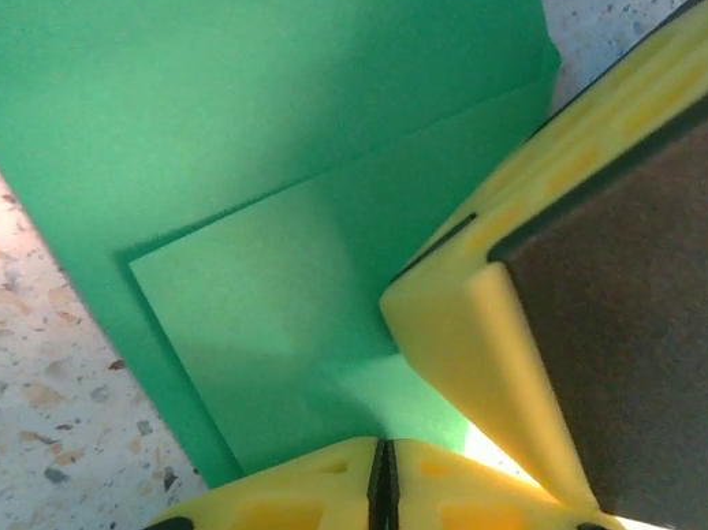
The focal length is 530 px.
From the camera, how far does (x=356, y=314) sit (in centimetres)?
9.1

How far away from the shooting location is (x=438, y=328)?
70 mm

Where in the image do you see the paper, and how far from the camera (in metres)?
[282, 119], 0.087 metres

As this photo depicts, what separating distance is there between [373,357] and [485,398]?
2.9cm

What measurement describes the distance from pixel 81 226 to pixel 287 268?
0.030 m

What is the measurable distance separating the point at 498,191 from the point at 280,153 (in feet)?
0.115

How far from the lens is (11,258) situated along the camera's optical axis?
7.5 cm

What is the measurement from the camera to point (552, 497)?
0.216ft

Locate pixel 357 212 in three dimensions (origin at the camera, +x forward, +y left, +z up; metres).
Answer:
(0.091, -0.001, 0.009)

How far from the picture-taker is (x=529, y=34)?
0.102 m

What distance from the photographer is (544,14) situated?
0.339ft

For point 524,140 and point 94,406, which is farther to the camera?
point 524,140

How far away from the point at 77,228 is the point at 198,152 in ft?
0.067

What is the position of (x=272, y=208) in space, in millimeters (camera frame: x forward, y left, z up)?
(86, 13, 9)

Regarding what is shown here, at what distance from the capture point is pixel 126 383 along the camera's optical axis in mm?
80

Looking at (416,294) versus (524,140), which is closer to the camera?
(416,294)

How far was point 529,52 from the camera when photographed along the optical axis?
0.103m
